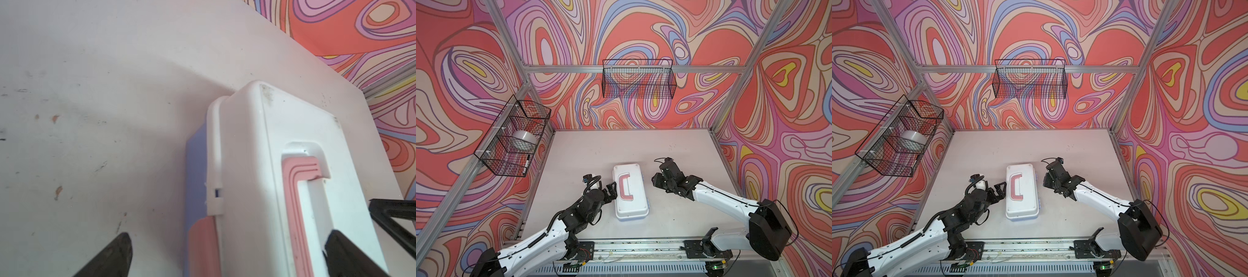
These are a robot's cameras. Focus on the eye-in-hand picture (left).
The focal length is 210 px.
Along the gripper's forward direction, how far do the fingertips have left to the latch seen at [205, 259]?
Roughly 28 millimetres.
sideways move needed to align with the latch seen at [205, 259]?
15 millimetres to the left.
